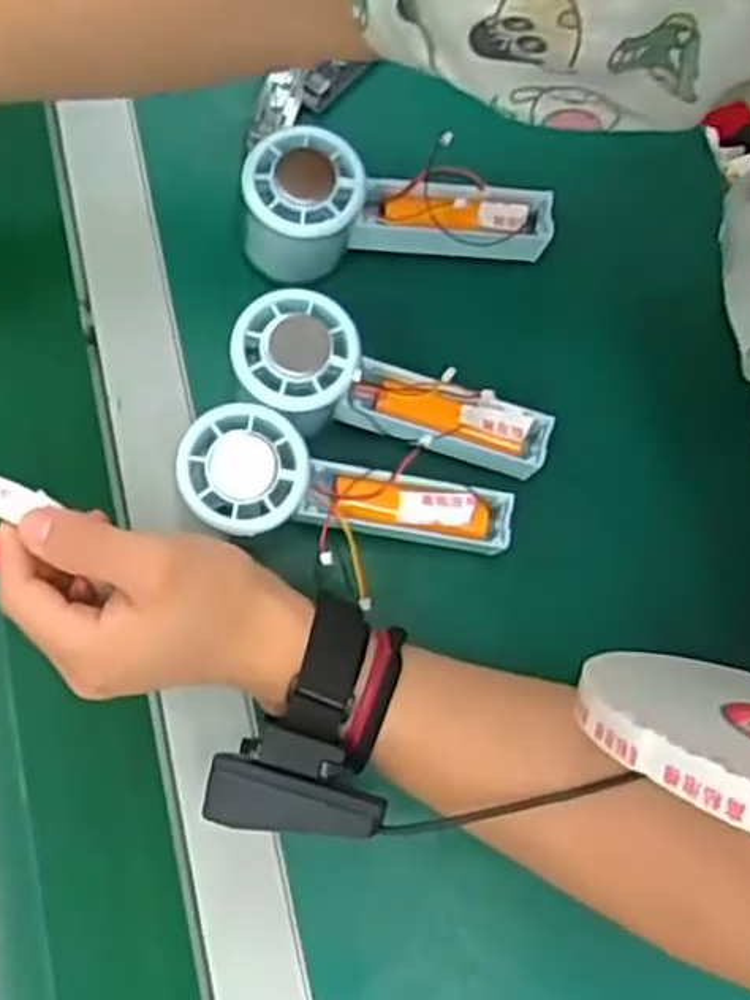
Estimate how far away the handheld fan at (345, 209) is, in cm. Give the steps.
Edges: (245, 213), (553, 193)
True size ≈ 15.4 cm
Apparent size = √((553 - 245)² + (213 - 193)²) = 309 px
Focal length ≈ 960 px
Depth = focal length × true size / apparent size = 960 × 15.4 / 309 = 47.8 cm
